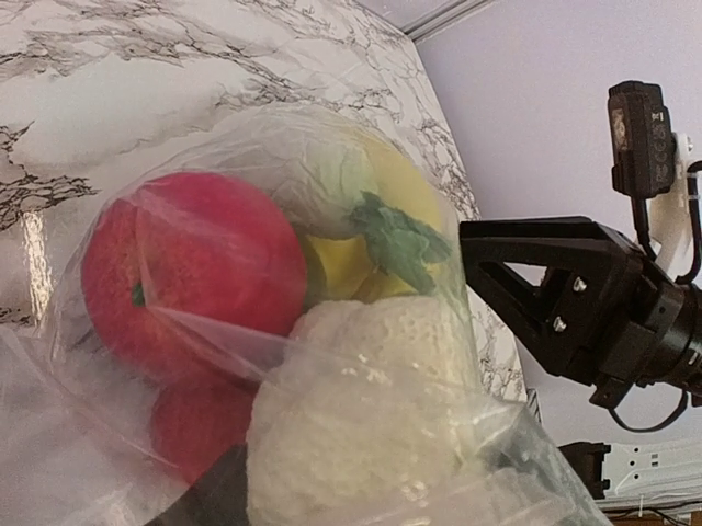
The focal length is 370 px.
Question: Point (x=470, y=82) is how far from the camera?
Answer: It's roughly 0.602m from the lens.

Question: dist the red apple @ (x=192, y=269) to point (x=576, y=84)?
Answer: Approximately 0.635m.

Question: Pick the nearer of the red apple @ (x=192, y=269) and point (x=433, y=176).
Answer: I'd say the red apple @ (x=192, y=269).

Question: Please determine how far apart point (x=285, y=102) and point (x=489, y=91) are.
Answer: Straight line: 0.450m.

